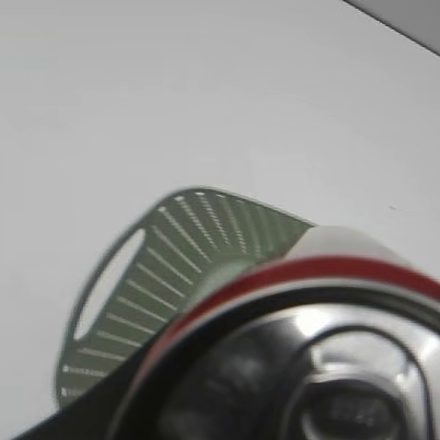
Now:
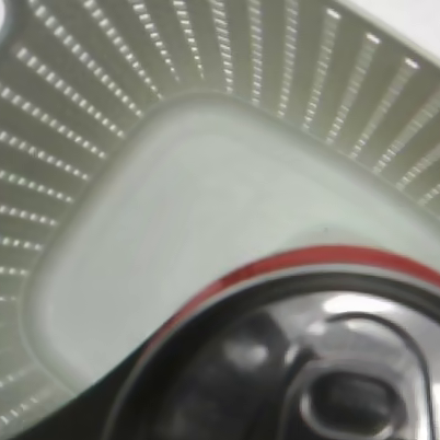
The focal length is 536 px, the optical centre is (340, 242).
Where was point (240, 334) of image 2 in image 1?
moved
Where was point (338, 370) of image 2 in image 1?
moved
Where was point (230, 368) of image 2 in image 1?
moved
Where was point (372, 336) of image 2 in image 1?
moved
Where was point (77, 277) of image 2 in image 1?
hidden
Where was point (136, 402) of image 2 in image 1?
on the gripper
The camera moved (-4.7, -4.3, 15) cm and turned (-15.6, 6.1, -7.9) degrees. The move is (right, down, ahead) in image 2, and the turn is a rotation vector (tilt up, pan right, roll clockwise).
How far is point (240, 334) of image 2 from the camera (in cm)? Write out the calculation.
Same point in image 1: it moved, so can't triangulate
Estimated depth: about 7.6 cm
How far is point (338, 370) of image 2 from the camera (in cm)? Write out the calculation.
Same point in image 1: it moved, so can't triangulate
Estimated depth: about 7.3 cm
